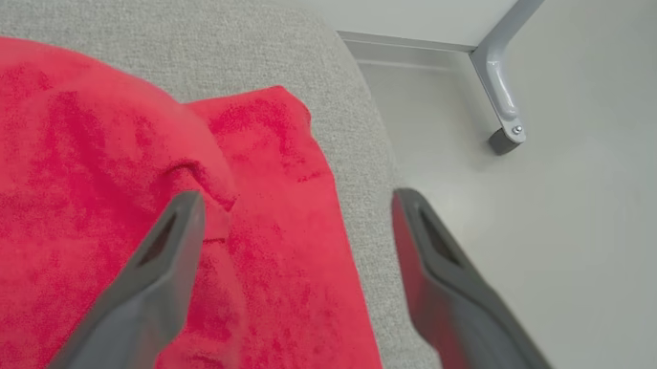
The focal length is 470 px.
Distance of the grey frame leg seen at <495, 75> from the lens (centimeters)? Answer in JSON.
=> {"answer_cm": 86.7}
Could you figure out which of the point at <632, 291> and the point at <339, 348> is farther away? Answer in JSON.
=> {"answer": "point at <632, 291>"}
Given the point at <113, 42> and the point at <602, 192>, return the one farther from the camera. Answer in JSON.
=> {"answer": "point at <602, 192>"}
